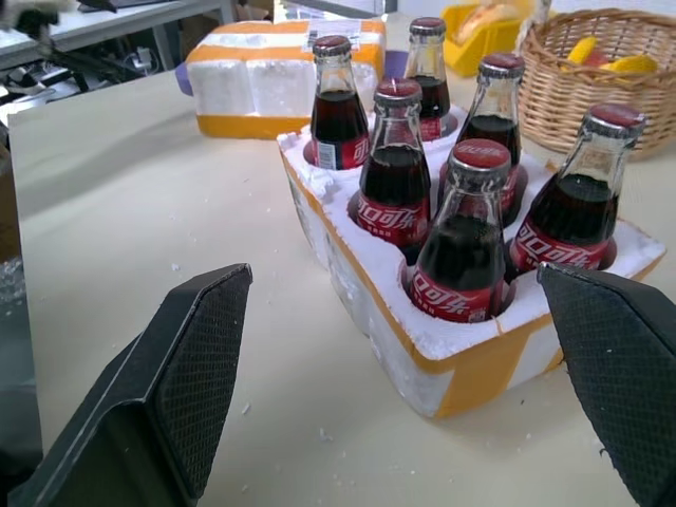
Question: Estimate how far the spot at pixel (559, 316) lies from the spot at pixel (415, 166) in the physical scene. [millimeters] Tell me briefly.
Answer: Roughly 184 millimeters.

Question: Would you say the spot at pixel (525, 454) or the spot at pixel (202, 461) is farther from the camera? Answer in a sentence.
Answer: I think the spot at pixel (525, 454).

Question: Is the spot at pixel (559, 316) more in the foreground than the spot at pixel (362, 151)? (yes/no)
Answer: Yes

Question: distance camera the spot at pixel (188, 392)
[millimeters] Tell me briefly.
Answer: Somewhere near 66 millimeters.

Question: Depth estimate for the spot at pixel (415, 166), please. [millimeters] Answer in a sentence.
Answer: Its depth is about 266 millimeters.

Question: distance between the spot at pixel (616, 367) and the spot at pixel (188, 392)? [millimeters] Tell me briefly.
Answer: Around 74 millimeters.

Question: At what distance from the camera does the spot at pixel (616, 367) appear? [millimeters] Answer in a sentence.
Answer: It's about 74 millimeters away.

Question: Based on this photo, what's the distance between the spot at pixel (202, 461) and the spot at pixel (525, 454)? [millimeters] Answer in a sentence.
Answer: The distance is about 263 millimeters.

